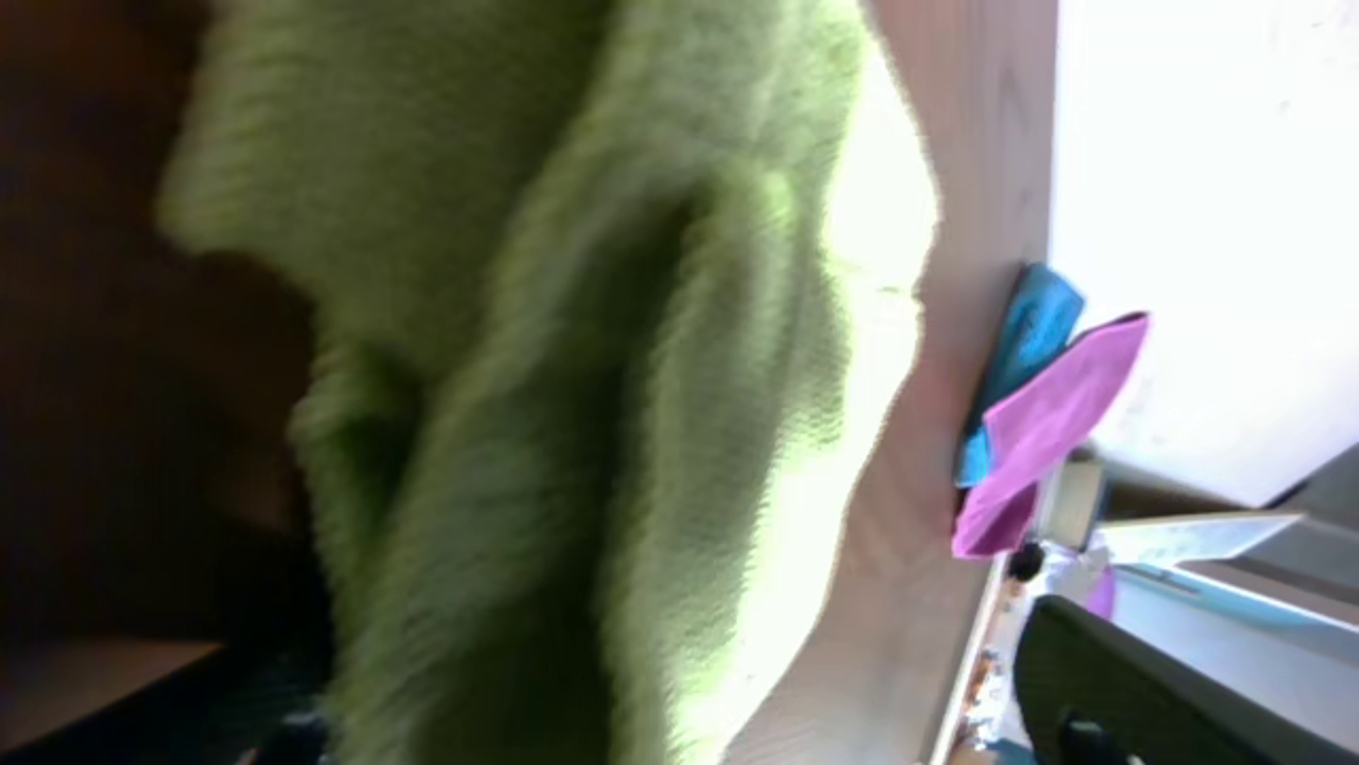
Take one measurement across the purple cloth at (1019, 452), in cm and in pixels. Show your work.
Real size ≈ 22.3 cm
Edges: (954, 551), (1102, 326)
Size in pixels = √((1102 - 954)² + (551 - 326)²) = 269 px
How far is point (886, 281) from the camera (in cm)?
13.7
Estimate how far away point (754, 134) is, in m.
0.081
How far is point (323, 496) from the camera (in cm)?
7.6
